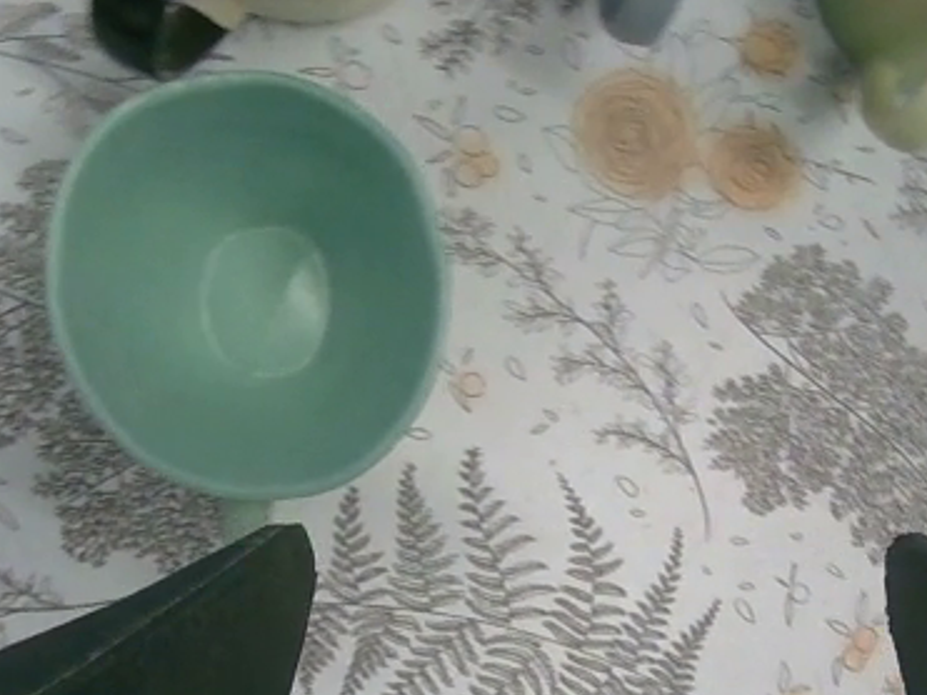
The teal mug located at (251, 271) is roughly 86 millimetres across.
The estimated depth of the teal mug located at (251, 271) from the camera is 274 millimetres.
